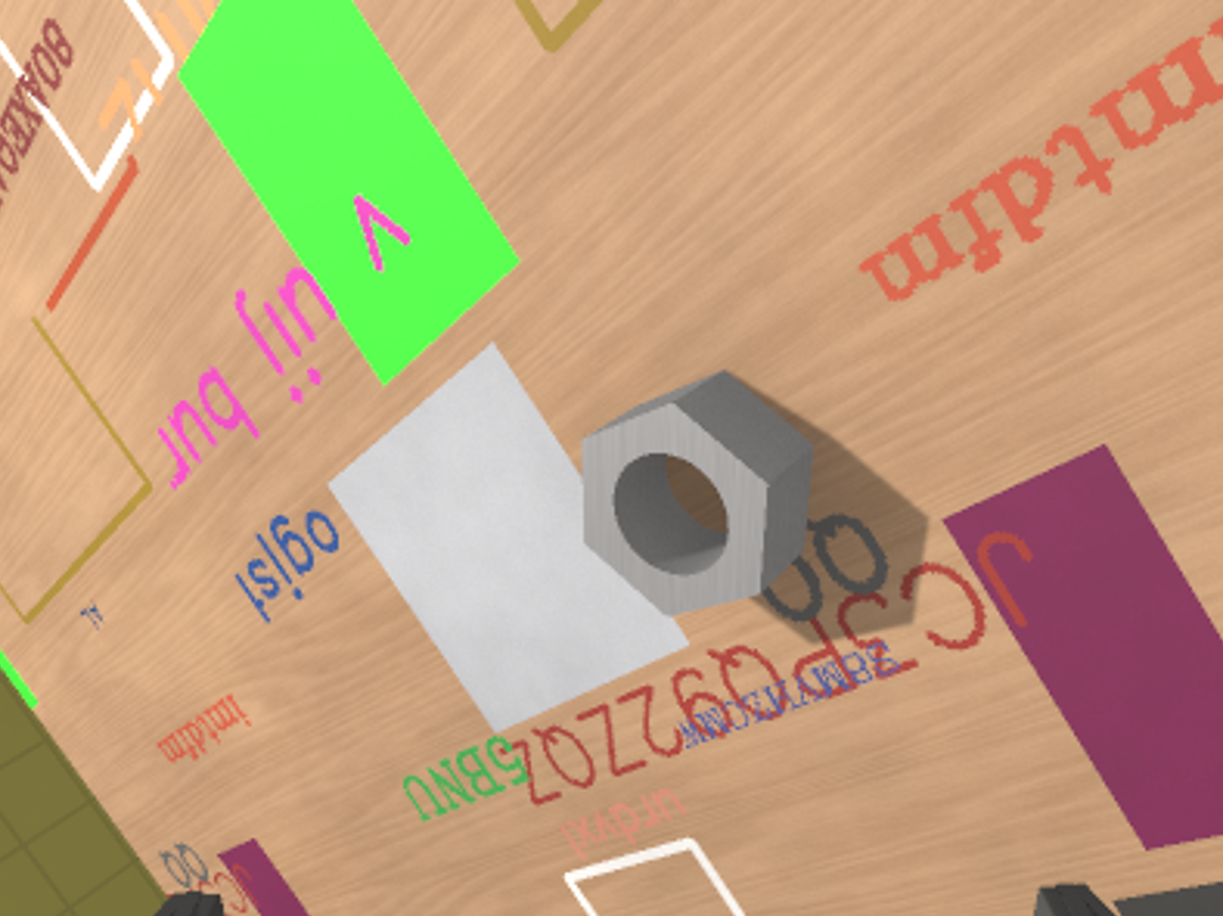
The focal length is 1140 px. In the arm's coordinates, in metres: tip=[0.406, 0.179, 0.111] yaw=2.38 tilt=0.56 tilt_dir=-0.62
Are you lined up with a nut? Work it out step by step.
Nut: at (662, 529)
Spot straight below the gripper: (950, 513)
Gap right in the image: about -0.054 m
Gap up in the image: about -0.013 m
Image right, in the arm's axes = (cos(yaw), sin(yaw)) = (cos(2.38), sin(2.38)) = (-0.724, 0.690)
Image up, in the arm's axes = (-sin(yaw), cos(yaw)) = (-0.690, -0.724)
Move = gap right * image right + gap up * image up = -0.054 * (-0.724, 0.690) + (-0.013) * (-0.690, -0.724) = (0.048, -0.028) m
Target = tip + move = (0.406, 0.179) + (0.048, -0.028) = (0.454, 0.151) m
Distance to move = sqrt(0.048^2 + (-0.028)^2) = 0.056 m
Lined up (within 0.02 m)? 0.056 >= 0.02, so no
